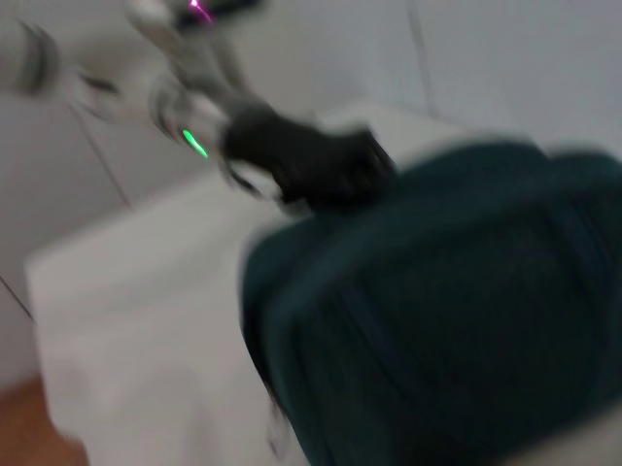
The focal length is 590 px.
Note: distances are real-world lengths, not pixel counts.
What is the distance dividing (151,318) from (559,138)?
0.48 meters

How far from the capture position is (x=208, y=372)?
1.700 feet

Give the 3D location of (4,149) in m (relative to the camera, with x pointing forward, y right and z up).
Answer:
(1.215, -0.640, 0.175)

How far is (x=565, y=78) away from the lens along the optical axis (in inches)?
23.36

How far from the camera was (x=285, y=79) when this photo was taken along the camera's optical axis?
1087 millimetres

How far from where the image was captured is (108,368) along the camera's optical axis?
55.4 cm

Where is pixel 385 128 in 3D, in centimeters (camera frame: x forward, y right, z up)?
(80.2, 9.2, 14.5)

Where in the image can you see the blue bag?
(448, 312)

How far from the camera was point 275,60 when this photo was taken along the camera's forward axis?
1.08 meters

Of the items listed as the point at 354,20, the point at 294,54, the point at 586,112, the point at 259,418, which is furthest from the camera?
the point at 294,54

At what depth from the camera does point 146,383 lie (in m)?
0.53

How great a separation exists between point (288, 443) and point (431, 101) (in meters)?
0.51

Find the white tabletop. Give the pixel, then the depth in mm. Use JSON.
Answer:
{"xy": [147, 321], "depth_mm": 596}

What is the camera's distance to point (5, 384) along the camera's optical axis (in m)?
1.60

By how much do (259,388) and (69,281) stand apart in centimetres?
32.7

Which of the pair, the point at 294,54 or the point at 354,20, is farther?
the point at 294,54

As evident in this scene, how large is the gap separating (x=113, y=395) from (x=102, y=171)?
2.907 ft

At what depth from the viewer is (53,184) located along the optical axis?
1290 millimetres

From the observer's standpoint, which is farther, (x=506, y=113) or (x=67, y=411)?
(x=506, y=113)
